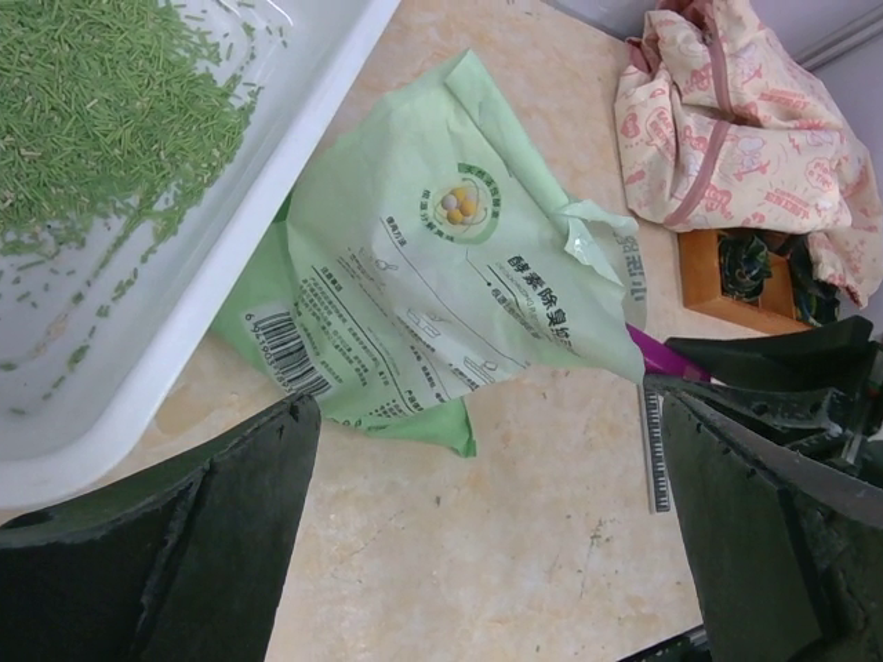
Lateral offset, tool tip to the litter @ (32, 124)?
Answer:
27.2 centimeters left
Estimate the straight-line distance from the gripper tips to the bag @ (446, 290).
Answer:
about 19.4 centimeters
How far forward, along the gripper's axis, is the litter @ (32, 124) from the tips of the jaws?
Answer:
about 23.8 centimeters
